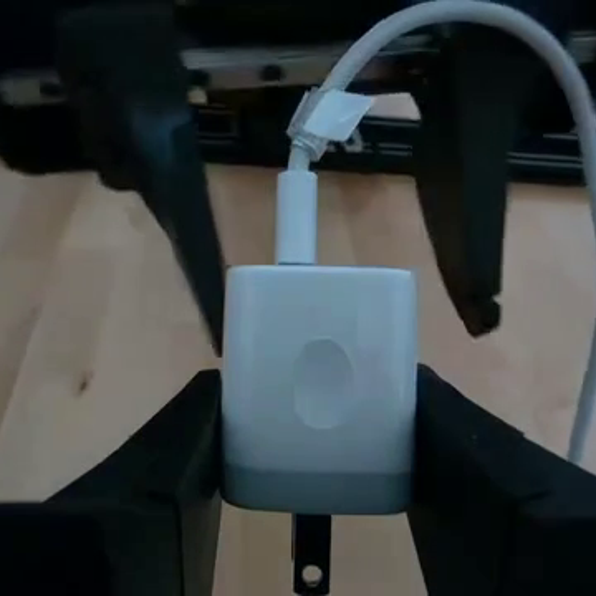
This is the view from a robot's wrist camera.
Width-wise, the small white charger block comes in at 3.2cm.
